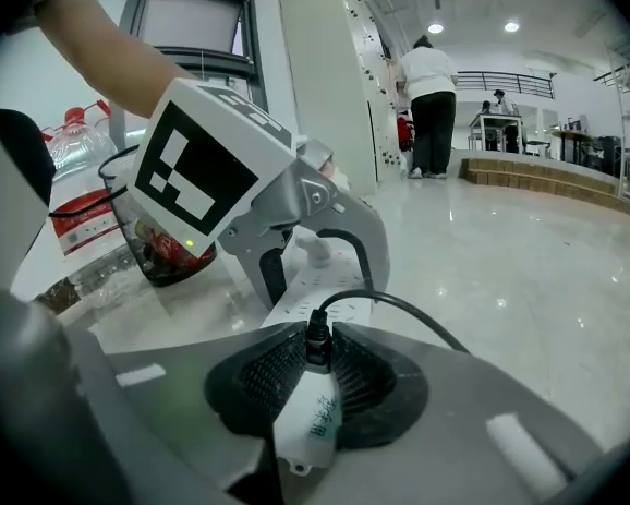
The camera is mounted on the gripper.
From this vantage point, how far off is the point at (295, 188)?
Roughly 89mm.
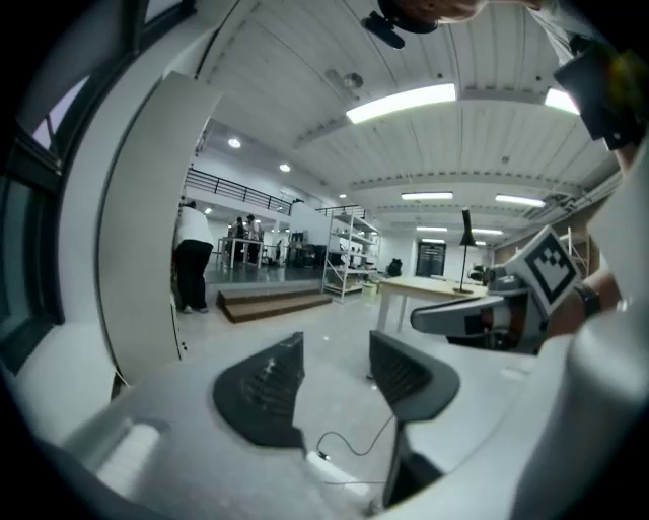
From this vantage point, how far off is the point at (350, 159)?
Roughly 2693mm.
